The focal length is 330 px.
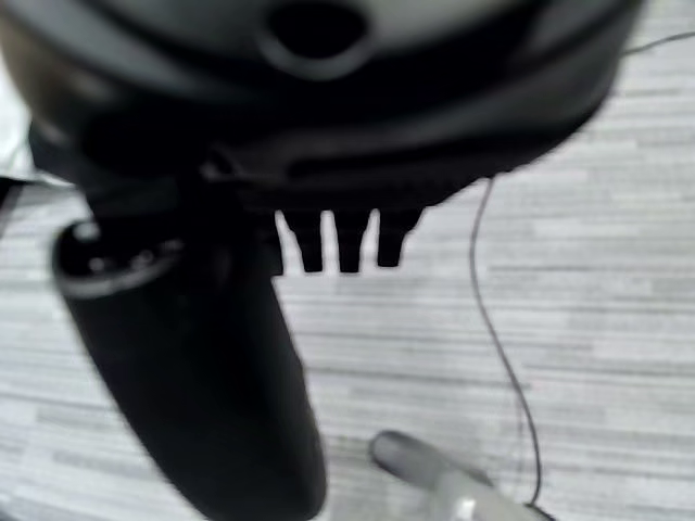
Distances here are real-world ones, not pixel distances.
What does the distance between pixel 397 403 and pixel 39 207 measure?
121.0cm

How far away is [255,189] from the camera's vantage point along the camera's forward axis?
0.065 metres

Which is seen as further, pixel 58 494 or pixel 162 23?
pixel 58 494

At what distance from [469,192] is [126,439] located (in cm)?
88.3

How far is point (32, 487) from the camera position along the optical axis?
0.703 meters

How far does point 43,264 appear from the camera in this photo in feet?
3.082

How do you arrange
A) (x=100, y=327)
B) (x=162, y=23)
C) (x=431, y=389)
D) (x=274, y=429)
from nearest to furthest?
1. (x=162, y=23)
2. (x=100, y=327)
3. (x=274, y=429)
4. (x=431, y=389)

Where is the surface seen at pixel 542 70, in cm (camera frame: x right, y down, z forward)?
(3.0, -3.1, 4.9)

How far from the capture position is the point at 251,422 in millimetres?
82

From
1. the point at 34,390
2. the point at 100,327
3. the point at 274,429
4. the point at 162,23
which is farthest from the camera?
the point at 34,390

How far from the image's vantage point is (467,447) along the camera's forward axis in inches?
21.28

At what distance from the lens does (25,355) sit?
2.758 ft

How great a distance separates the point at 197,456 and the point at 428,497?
0.568 metres

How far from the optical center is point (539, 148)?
62 millimetres

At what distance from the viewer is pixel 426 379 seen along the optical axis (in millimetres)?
591

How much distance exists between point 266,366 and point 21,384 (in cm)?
111.0

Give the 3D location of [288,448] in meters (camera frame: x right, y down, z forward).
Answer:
(-0.016, 0.050, 0.093)

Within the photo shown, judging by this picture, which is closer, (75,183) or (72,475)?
(75,183)

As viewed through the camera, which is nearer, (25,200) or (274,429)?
(274,429)

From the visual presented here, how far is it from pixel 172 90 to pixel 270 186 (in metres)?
0.022

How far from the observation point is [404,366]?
1.991ft

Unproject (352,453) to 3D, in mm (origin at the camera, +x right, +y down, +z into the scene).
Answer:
(11, 320, 579)

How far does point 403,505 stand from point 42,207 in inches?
50.12
